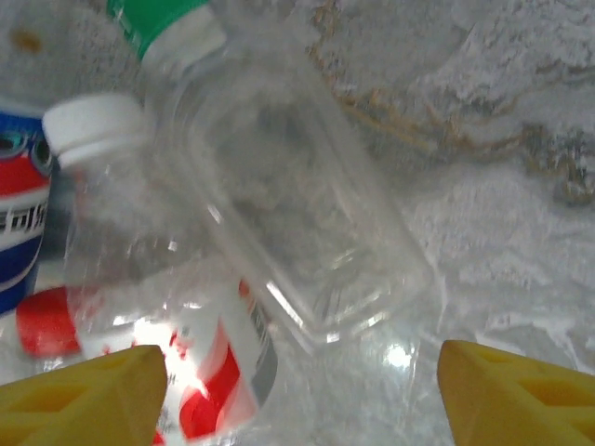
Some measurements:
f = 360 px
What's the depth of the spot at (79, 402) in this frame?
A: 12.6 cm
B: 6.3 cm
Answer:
B
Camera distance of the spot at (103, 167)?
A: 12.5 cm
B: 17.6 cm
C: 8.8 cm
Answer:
A
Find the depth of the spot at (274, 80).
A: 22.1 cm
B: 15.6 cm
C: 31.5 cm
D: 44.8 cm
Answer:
B
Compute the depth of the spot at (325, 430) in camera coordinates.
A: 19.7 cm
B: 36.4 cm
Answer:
A
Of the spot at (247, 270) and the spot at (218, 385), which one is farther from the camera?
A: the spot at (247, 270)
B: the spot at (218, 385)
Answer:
A
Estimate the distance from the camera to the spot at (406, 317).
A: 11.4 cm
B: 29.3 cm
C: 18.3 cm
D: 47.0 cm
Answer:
C
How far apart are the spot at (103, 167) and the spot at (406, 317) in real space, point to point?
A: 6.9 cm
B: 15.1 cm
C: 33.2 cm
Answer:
B
